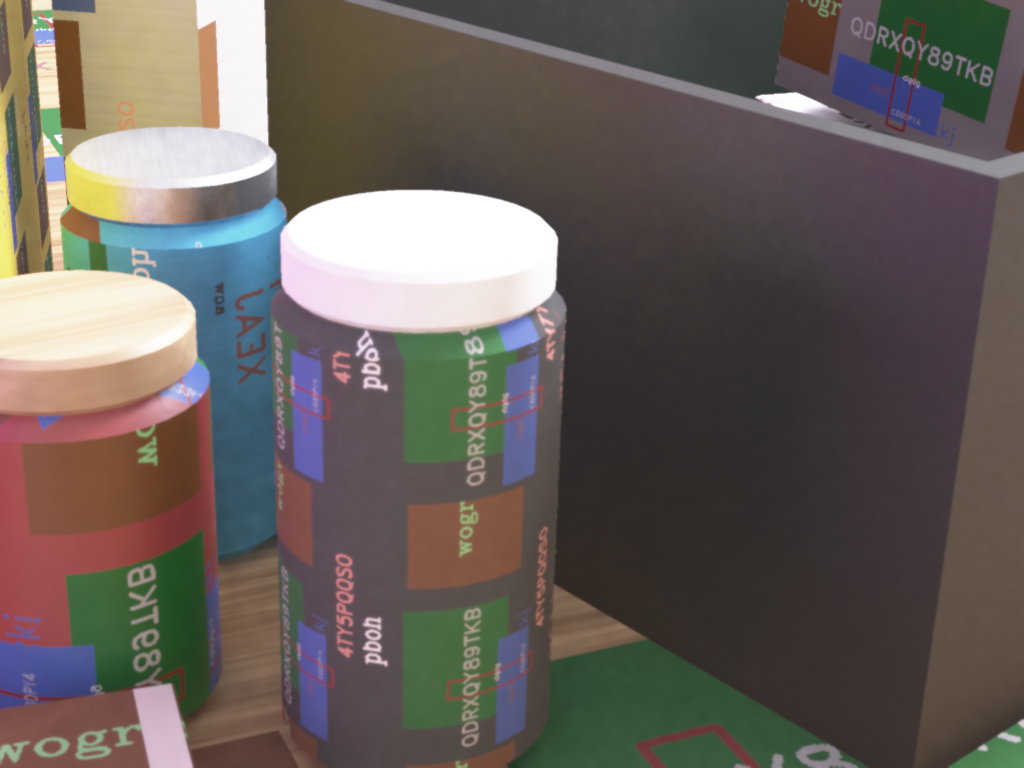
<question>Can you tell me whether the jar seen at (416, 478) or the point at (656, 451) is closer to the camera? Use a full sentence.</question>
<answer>Between the jar seen at (416, 478) and the point at (656, 451), the one closer to the camera is the jar seen at (416, 478).</answer>
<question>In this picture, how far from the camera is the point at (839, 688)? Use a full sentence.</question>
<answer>The camera is separated from the point at (839, 688) by 18.5 inches.</answer>
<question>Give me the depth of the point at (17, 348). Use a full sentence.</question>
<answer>The point at (17, 348) is at a depth of 16.7 inches.</answer>
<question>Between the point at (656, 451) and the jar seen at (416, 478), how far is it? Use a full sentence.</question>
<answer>distance from the jar seen at (416, 478) to the point at (656, 451) is roughly 4.4 inches</answer>
